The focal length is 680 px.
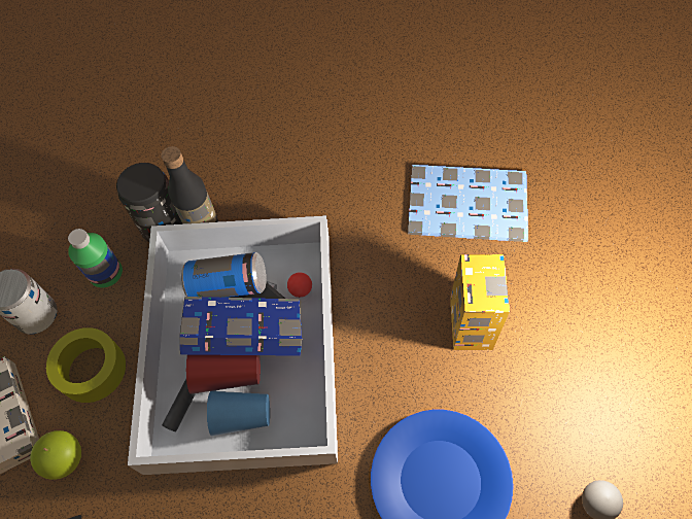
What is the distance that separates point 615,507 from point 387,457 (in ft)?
1.079

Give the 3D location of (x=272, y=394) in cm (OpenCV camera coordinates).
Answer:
(-11.9, 21.8, 110.3)

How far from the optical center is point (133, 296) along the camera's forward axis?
1.198 metres

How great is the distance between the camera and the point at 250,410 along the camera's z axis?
1032 millimetres

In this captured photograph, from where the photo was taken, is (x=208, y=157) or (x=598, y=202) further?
(x=208, y=157)

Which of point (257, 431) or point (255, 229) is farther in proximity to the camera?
point (255, 229)

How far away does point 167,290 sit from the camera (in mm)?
1197

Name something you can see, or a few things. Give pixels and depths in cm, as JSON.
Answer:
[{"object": "box", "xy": [479, 302], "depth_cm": 99.3}, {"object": "ball", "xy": [601, 499], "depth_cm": 96.1}, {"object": "cup", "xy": [221, 372], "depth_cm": 102.9}, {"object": "can", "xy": [21, 301], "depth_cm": 108.2}]

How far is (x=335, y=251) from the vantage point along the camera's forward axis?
1.223 metres

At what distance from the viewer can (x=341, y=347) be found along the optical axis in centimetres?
113.9

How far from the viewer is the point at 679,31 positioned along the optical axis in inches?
56.53

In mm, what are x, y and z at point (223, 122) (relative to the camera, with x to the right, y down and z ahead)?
(-244, -275, 1369)

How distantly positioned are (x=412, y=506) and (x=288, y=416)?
23.4cm

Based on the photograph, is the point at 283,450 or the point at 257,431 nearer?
the point at 283,450

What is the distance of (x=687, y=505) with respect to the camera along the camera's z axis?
100.5 cm

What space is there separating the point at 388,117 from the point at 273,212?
307 millimetres

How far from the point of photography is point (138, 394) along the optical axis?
1038 millimetres

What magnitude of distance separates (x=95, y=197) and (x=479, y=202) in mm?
719
